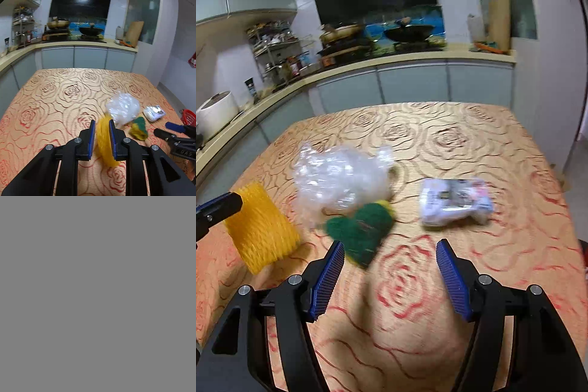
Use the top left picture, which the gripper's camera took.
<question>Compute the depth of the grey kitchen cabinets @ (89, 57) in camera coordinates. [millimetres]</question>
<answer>945 mm</answer>
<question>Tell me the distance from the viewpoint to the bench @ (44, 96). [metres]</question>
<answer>0.278 m</answer>
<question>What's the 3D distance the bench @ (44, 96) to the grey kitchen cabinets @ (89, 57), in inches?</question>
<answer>31.4 in</answer>
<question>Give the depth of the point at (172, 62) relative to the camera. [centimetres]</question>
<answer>158.6 cm</answer>
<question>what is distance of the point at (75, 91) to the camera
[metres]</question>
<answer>0.315 m</answer>
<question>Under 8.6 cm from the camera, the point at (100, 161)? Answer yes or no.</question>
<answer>No</answer>
